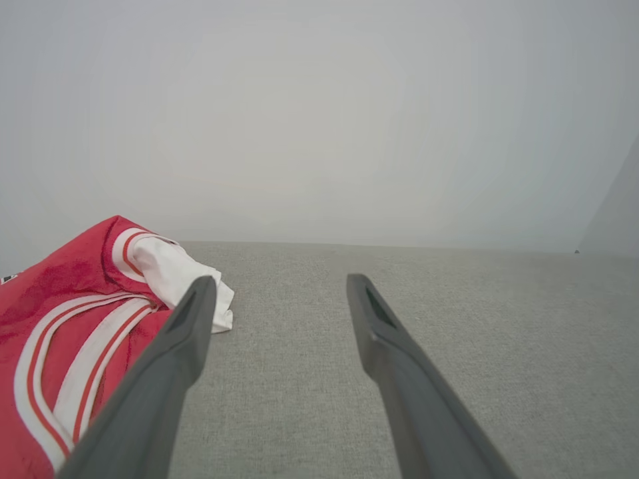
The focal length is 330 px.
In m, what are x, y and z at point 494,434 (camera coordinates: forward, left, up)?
(0.241, -0.122, -0.136)

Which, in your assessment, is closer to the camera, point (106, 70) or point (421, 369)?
point (421, 369)

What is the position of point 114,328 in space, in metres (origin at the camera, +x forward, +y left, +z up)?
(0.246, 0.163, -0.071)

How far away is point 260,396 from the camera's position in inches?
9.55

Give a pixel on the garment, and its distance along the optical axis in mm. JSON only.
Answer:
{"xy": [48, 332], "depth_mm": 219}

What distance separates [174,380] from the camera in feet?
0.22

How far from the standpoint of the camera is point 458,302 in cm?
35.9

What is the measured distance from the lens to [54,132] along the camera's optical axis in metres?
0.47

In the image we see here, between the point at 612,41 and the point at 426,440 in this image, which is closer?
the point at 426,440

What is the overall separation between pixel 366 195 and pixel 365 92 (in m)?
0.18

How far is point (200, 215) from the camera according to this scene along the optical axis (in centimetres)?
57.4

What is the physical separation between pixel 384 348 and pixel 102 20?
56.2 centimetres

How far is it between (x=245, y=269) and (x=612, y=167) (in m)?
0.74

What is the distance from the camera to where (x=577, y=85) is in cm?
57.3

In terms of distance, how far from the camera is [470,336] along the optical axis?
1.036 ft

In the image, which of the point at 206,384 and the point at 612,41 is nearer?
the point at 206,384

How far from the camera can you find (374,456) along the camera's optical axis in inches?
8.63

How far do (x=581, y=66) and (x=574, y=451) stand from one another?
0.60 m
